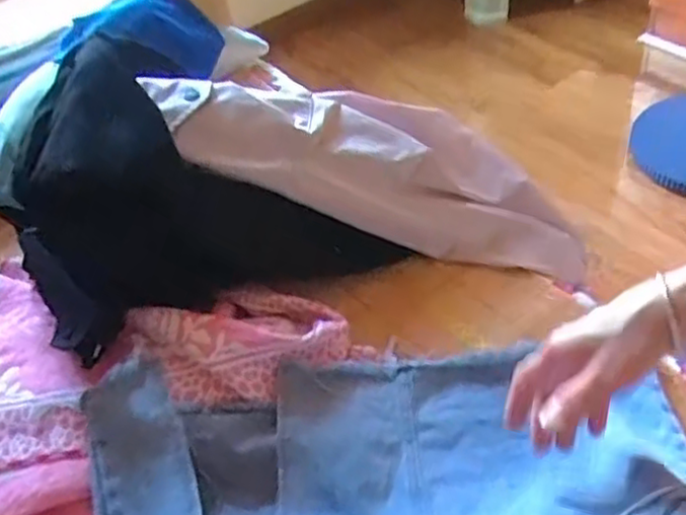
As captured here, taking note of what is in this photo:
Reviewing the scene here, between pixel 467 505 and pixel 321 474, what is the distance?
0.380 feet

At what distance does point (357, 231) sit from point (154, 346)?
0.220m

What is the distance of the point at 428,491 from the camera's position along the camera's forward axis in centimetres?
54.6

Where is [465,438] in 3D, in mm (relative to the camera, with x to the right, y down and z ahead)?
(101, 149, 578)

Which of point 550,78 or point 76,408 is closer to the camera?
point 76,408

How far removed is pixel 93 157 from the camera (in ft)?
2.101

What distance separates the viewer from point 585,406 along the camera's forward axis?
43.4 centimetres

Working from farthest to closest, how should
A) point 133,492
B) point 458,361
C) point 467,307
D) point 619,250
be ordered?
point 619,250 → point 467,307 → point 458,361 → point 133,492

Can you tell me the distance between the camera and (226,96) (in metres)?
0.683

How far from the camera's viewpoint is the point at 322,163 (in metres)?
0.693

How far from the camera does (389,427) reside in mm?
593

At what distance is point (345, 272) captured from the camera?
0.714m

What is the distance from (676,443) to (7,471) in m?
0.530

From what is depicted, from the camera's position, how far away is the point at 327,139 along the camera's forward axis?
2.447 ft

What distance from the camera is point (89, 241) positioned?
665 mm

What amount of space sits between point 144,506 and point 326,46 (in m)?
1.504

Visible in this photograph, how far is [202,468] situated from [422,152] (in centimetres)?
36.9

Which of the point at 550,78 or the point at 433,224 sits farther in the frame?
the point at 550,78

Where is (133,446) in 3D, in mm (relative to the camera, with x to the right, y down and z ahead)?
(-167, 150, 575)

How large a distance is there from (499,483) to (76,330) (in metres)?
0.372

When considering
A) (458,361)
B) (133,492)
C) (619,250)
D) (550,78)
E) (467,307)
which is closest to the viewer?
(133,492)

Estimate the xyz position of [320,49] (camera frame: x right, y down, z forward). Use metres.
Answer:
(-0.058, -0.547, 1.868)
